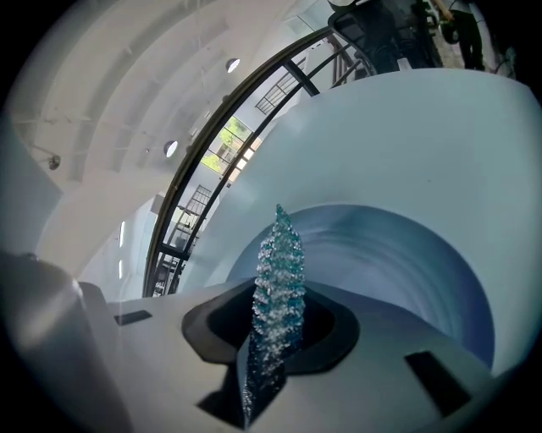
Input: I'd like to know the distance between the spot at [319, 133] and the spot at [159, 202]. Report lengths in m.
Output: 5.960 metres
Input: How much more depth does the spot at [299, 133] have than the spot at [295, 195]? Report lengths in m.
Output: 0.105 metres
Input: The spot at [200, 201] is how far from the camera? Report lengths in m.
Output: 5.330 metres
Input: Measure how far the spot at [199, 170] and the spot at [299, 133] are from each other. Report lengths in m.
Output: 7.250 metres
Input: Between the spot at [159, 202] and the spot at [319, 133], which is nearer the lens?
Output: The spot at [319, 133]
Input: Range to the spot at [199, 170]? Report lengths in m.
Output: 6.011 metres
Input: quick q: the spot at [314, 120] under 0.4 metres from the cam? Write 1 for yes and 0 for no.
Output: 1
